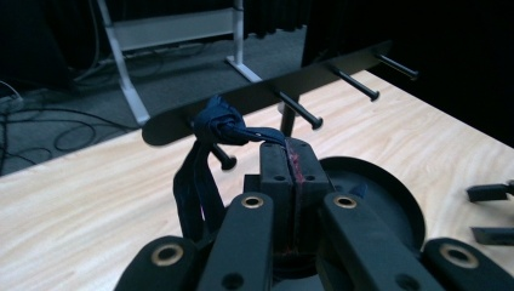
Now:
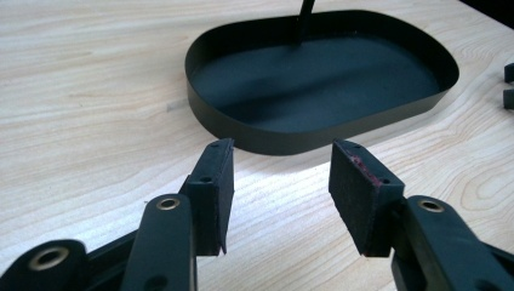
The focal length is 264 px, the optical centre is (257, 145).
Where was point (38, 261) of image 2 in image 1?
on the gripper
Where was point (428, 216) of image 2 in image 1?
on the gripper
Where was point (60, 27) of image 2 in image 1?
[41, 240]
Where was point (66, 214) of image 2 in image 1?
out of view
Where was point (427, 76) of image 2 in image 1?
[398, 215]
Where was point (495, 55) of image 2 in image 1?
[455, 164]
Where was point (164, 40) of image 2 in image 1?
[144, 232]
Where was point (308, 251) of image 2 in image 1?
out of view
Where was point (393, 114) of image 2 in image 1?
out of view
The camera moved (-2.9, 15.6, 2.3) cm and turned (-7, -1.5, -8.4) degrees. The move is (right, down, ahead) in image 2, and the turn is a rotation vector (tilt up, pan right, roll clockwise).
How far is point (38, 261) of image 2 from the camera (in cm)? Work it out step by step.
Same point in image 1: it moves with the camera, so can't triangulate
Depth by eye ≈ 5.2 cm
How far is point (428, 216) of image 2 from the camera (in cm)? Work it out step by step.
Same point in image 1: it moves with the camera, so can't triangulate
Depth by eye ≈ 6.3 cm
